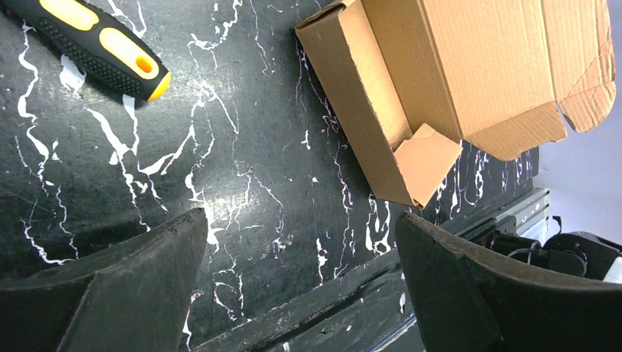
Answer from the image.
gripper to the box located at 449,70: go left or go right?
From what I can see, right.
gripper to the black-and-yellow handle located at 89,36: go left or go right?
From what I can see, left.
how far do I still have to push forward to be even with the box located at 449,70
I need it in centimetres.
It's 18.4 cm.
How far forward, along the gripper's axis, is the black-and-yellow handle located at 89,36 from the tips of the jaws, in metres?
0.062 m in the pointing direction.
